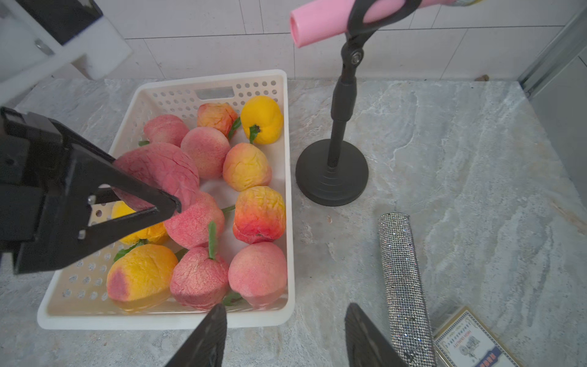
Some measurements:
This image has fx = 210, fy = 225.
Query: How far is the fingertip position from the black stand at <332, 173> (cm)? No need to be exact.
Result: The straight-line distance between the gripper tips and the black stand at <332, 173> is 25 cm.
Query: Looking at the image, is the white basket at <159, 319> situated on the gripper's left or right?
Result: In this image, the white basket at <159, 319> sits on the gripper's left.
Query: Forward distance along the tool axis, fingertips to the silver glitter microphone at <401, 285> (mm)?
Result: Measured along the approach axis, the fingertips are short of the silver glitter microphone at <401, 285> by 99 mm.
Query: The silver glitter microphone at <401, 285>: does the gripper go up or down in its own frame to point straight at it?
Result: For pointing at the silver glitter microphone at <401, 285>, the required vertical shift in the gripper's frame is down.
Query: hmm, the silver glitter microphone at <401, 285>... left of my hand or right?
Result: To grasp the silver glitter microphone at <401, 285>, the jaws have to slide right.
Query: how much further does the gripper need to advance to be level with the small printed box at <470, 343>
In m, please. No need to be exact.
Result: For the fingertips to be even with the small printed box at <470, 343>, the arm must advance 0.06 m.
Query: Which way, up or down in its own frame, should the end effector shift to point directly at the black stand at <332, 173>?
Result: For pointing at the black stand at <332, 173>, the required vertical shift in gripper coordinates is down.
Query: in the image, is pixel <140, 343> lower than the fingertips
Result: Yes.
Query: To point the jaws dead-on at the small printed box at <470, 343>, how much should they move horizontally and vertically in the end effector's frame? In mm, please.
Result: To center the small printed box at <470, 343> on the tool axis, the gripper moves 191 mm to the right and 136 mm down.
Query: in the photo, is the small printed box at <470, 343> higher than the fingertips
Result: No.
